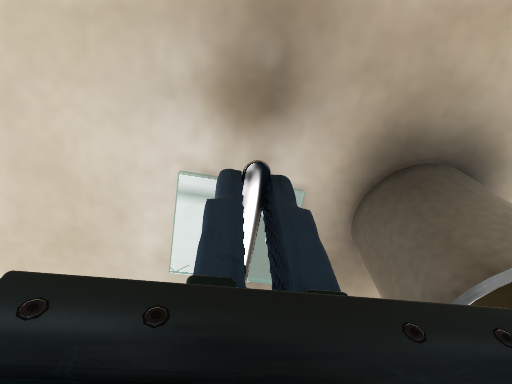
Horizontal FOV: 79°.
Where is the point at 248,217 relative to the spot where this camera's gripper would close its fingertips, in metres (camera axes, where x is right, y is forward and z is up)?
(-0.002, 0.002, -0.014)

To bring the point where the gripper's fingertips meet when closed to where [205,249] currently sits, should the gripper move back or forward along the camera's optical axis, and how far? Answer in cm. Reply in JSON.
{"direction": "back", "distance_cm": 6.0}

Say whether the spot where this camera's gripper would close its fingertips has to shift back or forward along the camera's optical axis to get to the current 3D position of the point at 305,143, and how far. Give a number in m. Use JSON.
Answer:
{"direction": "forward", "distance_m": 0.057}

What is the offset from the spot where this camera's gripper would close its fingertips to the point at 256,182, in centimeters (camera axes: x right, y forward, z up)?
(0.2, -0.7, 0.3)

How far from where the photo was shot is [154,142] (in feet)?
0.669

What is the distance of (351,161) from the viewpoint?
218 mm

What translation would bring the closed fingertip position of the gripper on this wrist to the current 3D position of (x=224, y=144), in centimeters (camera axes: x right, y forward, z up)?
(-1.9, 5.4, 3.0)

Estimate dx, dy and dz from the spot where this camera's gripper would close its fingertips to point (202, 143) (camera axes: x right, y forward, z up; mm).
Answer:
(-34, 53, 31)

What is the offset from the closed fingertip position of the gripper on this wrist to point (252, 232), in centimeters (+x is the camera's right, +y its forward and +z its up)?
(0.0, 0.5, -2.2)

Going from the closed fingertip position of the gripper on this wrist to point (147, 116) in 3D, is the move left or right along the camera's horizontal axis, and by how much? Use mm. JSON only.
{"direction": "left", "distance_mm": 66}

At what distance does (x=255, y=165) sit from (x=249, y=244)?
0.044 m

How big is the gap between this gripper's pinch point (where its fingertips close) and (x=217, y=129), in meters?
0.067

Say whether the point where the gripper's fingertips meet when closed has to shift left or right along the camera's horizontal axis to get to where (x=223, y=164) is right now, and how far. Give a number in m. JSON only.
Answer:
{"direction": "left", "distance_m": 0.020}

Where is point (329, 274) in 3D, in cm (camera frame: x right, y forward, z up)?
(2.2, 9.2, -2.4)

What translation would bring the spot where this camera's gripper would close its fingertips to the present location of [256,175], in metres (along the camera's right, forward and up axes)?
(0.002, -0.010, 0.007)

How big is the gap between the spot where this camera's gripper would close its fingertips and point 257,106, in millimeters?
69

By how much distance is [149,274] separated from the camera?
0.837 feet

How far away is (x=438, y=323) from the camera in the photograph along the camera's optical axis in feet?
0.216
